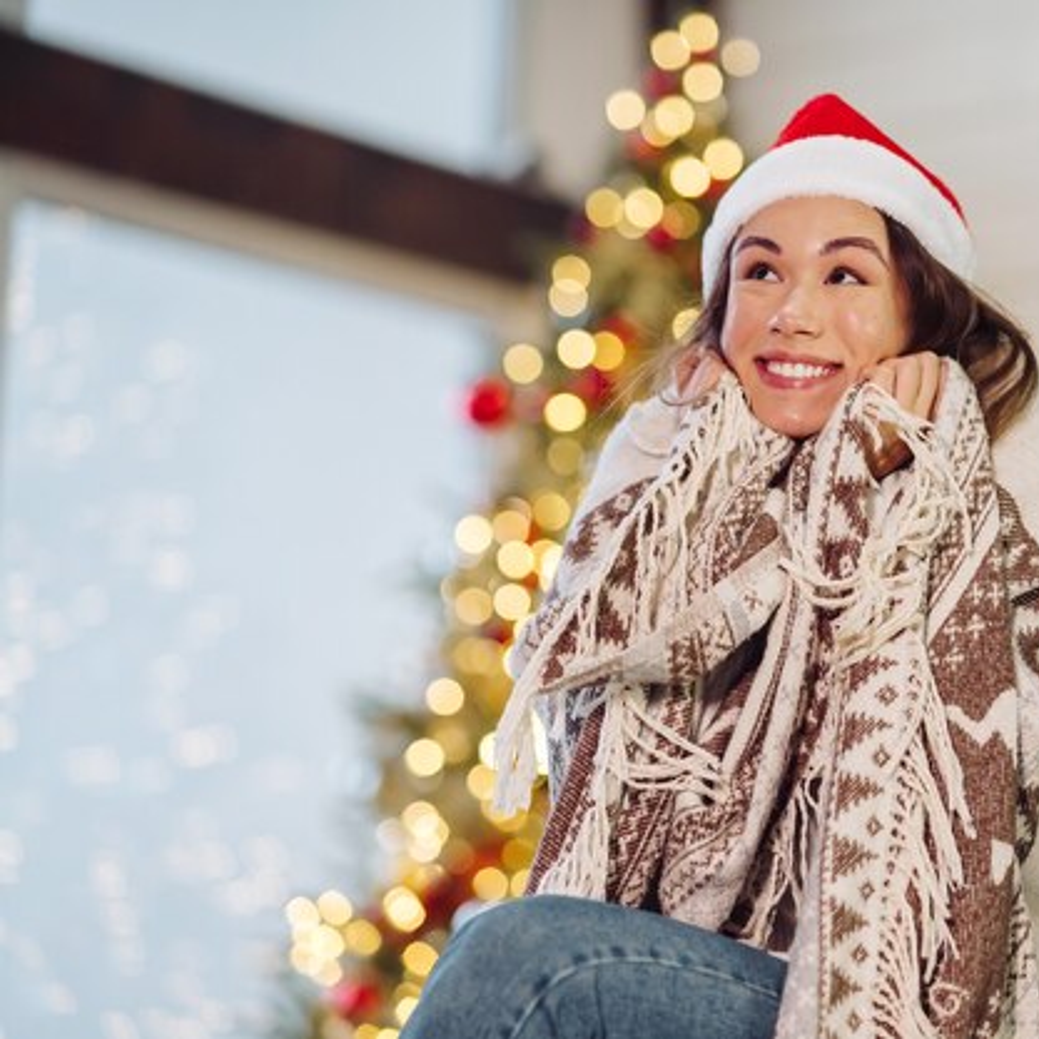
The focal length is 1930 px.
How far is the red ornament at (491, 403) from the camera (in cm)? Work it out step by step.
Endpoints: (489, 376), (489, 429)
True size ≈ 9.3 cm
Apparent size = 429 - 376 = 53 px
Distance from the camera = focal length · true size / apparent size = 1930 · 9.3 / 53 = 338.7 cm
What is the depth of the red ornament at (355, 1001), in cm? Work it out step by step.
Endpoints: (330, 1001), (379, 1001)
True size ≈ 8.2 cm
Apparent size = 379 - 330 = 49 px
Distance from the camera = focal length · true size / apparent size = 1930 · 8.2 / 49 = 323.0 cm
